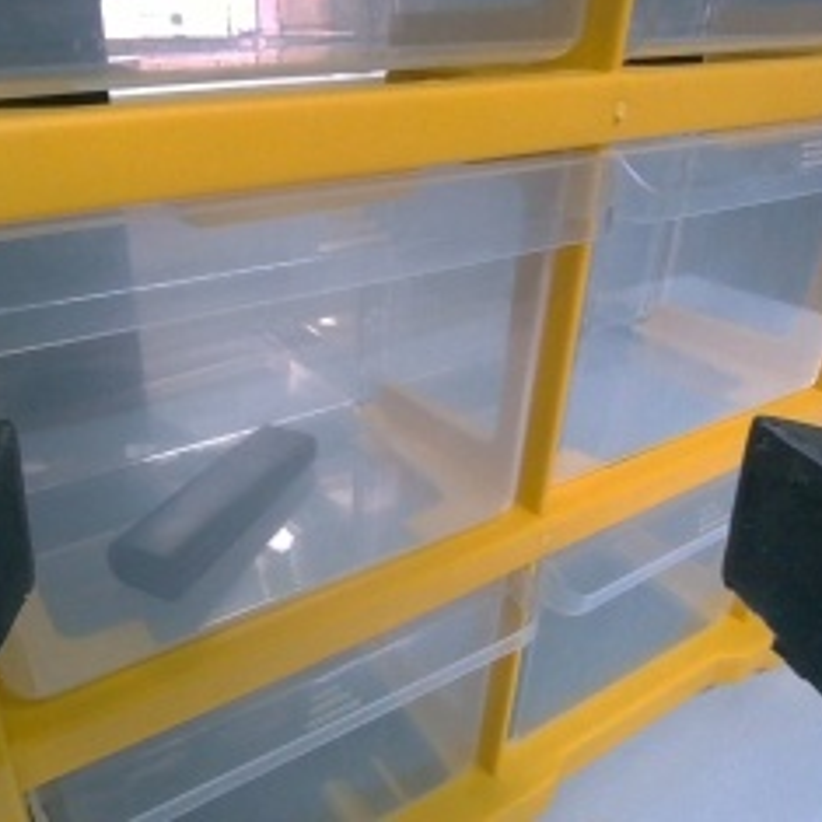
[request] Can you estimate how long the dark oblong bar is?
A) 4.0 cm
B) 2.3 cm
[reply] A
